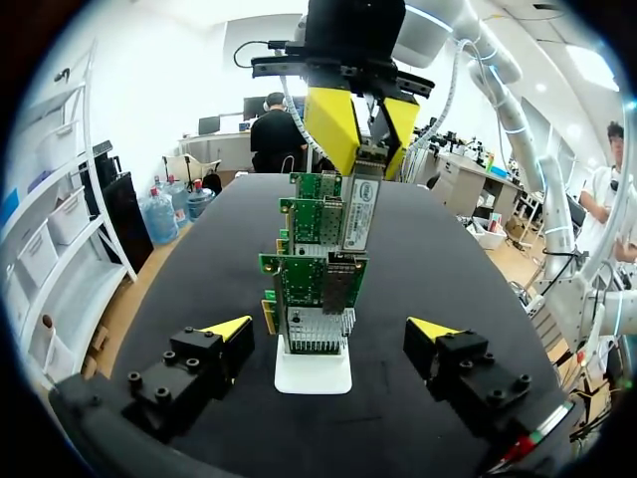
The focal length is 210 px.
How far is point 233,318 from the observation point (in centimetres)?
23.7

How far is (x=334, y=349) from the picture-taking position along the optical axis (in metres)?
0.17

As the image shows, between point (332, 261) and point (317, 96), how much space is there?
9.8 cm

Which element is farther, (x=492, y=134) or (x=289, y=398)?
(x=492, y=134)

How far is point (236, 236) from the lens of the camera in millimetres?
379

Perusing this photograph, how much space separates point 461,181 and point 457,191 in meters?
0.11

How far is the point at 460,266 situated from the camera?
36.2 cm

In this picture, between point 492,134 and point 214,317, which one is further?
point 492,134

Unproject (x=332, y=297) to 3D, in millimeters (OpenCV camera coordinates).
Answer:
(3, 33, 126)

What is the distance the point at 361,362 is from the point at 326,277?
0.15 metres

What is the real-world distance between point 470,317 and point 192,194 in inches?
70.62

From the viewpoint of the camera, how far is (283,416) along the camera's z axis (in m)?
0.15

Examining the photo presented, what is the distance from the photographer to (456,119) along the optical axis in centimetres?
228.3

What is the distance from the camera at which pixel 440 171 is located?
1.82 meters

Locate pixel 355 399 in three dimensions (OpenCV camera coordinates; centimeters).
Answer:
(2.8, 16.1, 17.0)

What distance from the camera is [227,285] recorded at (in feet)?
0.92

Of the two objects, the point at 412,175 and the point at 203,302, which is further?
the point at 412,175

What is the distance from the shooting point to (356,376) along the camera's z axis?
0.632 ft

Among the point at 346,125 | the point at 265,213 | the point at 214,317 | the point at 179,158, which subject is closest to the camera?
the point at 346,125

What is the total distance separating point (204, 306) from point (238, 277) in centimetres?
7.2

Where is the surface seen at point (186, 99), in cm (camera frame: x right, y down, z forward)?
(-192.4, -195.9, 183.0)

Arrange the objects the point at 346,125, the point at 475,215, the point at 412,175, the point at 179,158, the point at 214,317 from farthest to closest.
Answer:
the point at 412,175, the point at 475,215, the point at 179,158, the point at 214,317, the point at 346,125

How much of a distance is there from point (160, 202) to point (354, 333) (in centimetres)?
179.1
